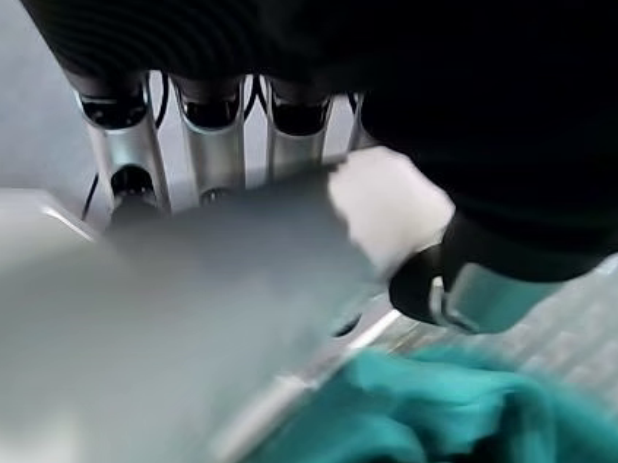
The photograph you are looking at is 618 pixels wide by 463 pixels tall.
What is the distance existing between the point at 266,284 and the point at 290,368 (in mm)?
24

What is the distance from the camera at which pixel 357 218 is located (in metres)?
0.139

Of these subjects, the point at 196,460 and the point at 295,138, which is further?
the point at 295,138

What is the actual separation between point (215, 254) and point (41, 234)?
0.070 meters

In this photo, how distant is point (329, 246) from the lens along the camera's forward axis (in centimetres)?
13.3

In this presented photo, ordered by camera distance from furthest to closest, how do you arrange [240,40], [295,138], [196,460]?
1. [295,138]
2. [196,460]
3. [240,40]

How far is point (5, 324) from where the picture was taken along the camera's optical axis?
4.80 inches

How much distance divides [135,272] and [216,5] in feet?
0.272

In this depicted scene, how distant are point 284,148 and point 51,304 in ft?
0.267

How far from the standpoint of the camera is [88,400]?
4.29 inches

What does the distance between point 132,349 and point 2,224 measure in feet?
0.298

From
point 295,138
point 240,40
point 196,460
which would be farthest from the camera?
point 295,138

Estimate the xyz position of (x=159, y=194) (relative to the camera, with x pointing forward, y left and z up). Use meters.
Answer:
(0.147, 0.048, 0.012)

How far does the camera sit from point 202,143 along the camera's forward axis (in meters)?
0.146

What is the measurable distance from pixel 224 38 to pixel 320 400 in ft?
0.278

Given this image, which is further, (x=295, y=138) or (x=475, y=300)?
(x=295, y=138)

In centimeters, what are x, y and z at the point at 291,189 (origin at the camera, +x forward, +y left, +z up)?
(14.6, 0.6, 1.3)

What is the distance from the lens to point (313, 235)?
0.442 feet

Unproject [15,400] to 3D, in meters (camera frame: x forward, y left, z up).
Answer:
(0.110, 0.077, -0.044)

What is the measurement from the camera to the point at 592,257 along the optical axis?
0.073 metres

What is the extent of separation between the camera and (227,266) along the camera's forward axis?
12.8cm

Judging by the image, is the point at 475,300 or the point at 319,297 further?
the point at 319,297

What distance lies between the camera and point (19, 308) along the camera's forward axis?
0.125 metres
